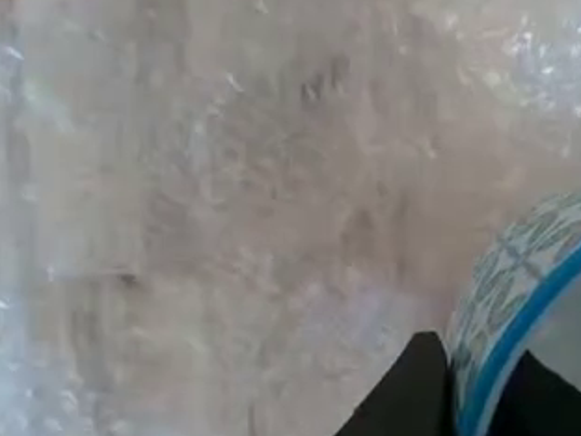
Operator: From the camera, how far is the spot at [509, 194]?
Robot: 15.2 cm
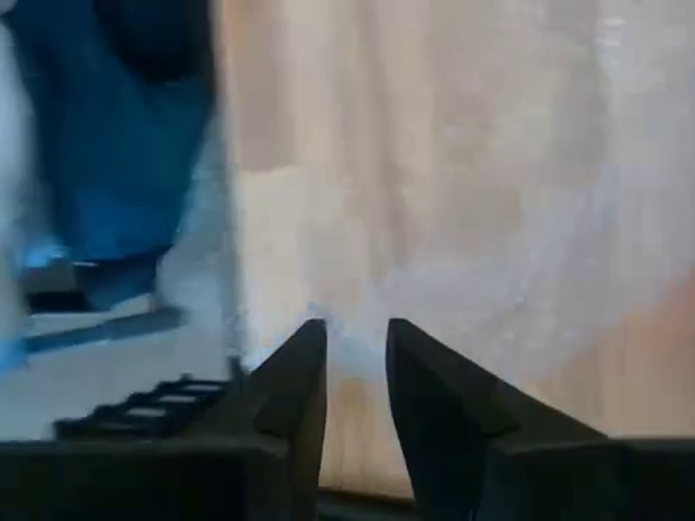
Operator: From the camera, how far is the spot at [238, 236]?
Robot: 31.5 cm
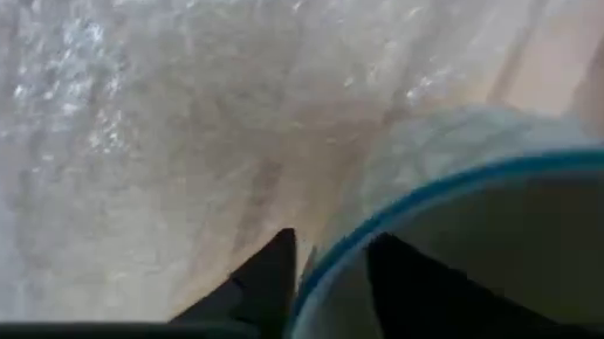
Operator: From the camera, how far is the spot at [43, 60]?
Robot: 12.3 cm
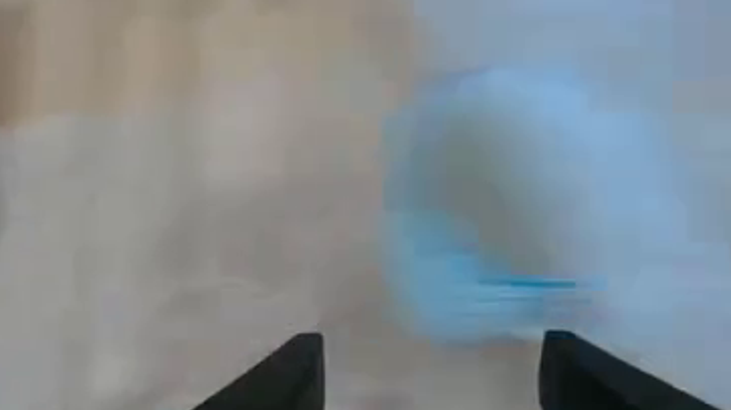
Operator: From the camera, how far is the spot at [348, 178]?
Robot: 32.1 cm
